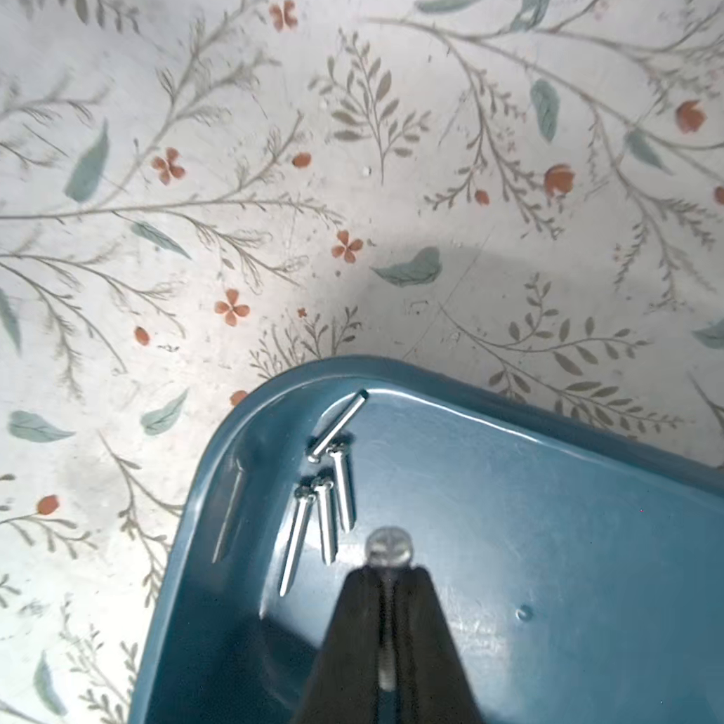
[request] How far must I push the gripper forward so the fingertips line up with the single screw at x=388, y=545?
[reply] ~0.6 cm
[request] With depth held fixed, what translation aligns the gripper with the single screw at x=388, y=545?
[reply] 0.2 cm to the left and 0.6 cm up
